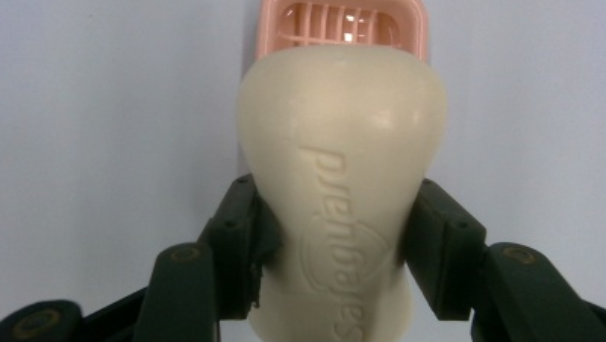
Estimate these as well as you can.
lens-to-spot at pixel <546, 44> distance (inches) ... 8
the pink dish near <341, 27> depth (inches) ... 7
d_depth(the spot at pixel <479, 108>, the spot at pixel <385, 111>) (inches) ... 5
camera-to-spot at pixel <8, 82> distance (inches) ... 7
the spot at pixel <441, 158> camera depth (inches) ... 8
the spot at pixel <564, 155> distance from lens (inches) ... 9
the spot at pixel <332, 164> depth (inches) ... 3
